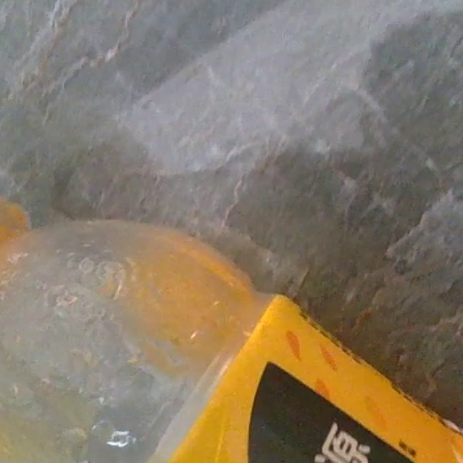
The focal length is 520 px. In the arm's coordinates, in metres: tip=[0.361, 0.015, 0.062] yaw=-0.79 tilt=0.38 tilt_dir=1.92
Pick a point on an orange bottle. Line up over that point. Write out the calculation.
Orange bottle: pixel (222, 434)
Going straight down, the gripper lands at: (256, 438)
Error right in the image: about -0.002 m
Error up in the image: about 0.006 m
Image right, in the arm's axes = (cos(yaw), sin(yaw)) = (cos(-0.79), sin(-0.79)) = (0.704, -0.710)
Image up, in the arm's axes = (-sin(yaw), cos(yaw)) = (0.710, 0.704)
Move = error right * image right + error up * image up = -0.002 * (0.704, -0.710) + 0.006 * (0.710, 0.704) = (0.003, 0.006) m
Goal = tip + move = (0.361, 0.015) + (0.003, 0.006) = (0.364, 0.021) m
Distance to move = sqrt(0.003^2 + 0.006^2) = 0.007 m
Lined up before moving (within 0.02 m)? 0.007 < 0.02, so yes
